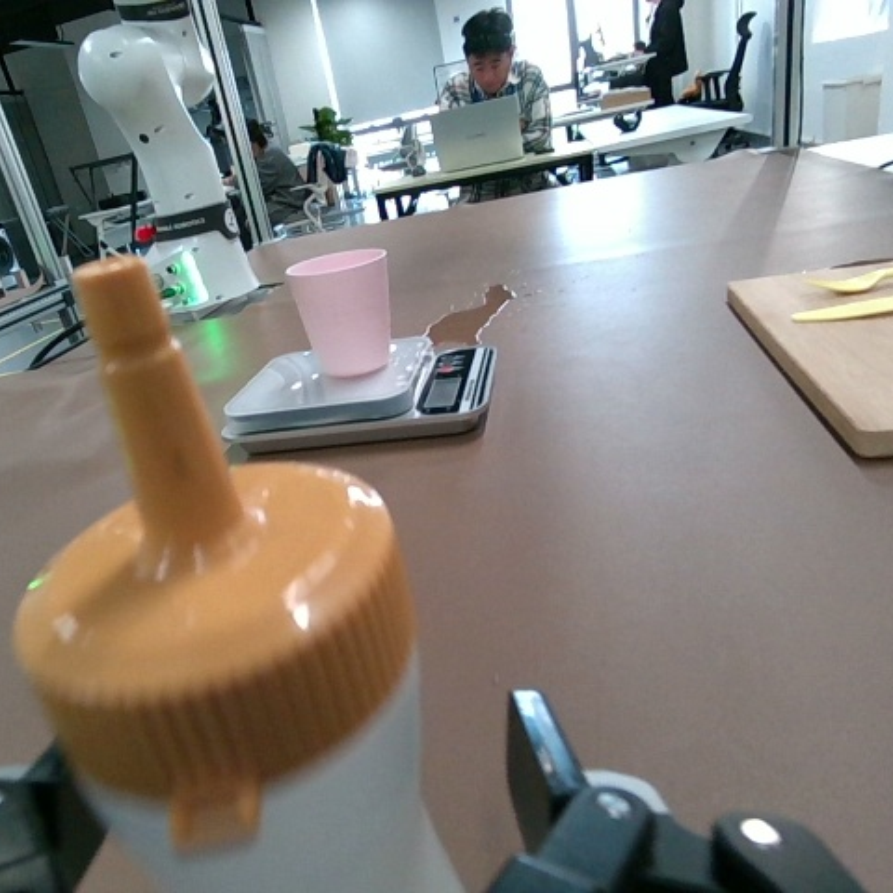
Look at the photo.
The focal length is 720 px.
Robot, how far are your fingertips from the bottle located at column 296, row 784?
Estimated at 7.3 cm.
